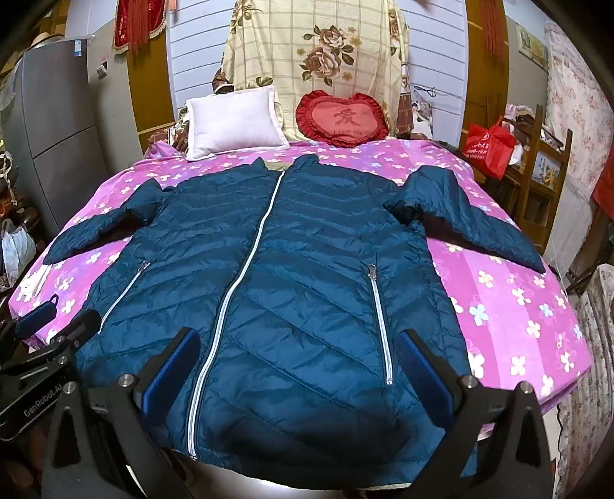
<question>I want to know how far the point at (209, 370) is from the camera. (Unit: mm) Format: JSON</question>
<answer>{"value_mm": 194}</answer>
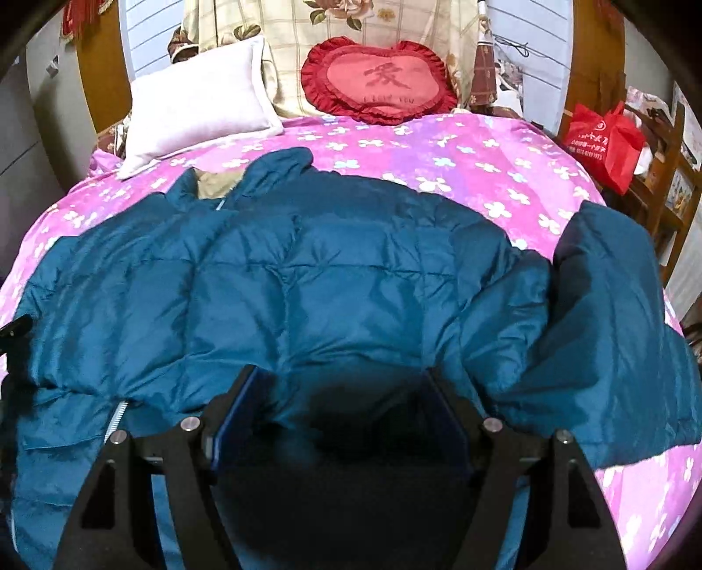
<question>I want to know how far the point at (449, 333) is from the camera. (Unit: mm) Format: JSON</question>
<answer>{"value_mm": 136}</answer>
